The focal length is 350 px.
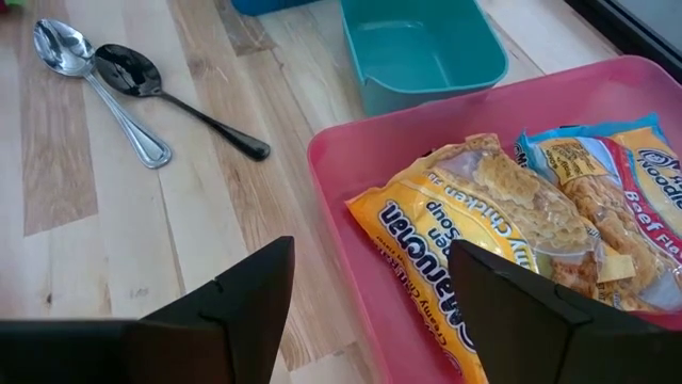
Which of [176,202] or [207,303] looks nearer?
[207,303]

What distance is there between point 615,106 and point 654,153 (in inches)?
1.75

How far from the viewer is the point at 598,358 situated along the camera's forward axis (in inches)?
2.05

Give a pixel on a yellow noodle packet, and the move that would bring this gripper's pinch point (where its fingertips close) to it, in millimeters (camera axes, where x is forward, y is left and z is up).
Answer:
[468, 224], offset (93, -64, 1)

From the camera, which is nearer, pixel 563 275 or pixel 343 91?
pixel 563 275

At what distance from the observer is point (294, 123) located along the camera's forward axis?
0.286 metres

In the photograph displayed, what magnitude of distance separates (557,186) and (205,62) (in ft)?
0.980

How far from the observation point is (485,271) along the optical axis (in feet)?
0.271

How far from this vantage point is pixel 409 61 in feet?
1.058

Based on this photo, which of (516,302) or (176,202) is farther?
(176,202)

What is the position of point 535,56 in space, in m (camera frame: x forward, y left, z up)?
(0.338, -0.191, 0.135)

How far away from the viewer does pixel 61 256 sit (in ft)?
0.739

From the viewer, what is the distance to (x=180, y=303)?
6.6 cm

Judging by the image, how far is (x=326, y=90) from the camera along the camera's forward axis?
0.304m

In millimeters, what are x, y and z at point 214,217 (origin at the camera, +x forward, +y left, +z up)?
(244, 89, -16)

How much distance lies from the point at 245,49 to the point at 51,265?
0.229 meters

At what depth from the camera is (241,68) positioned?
31.1 cm

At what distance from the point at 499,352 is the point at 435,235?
124 millimetres
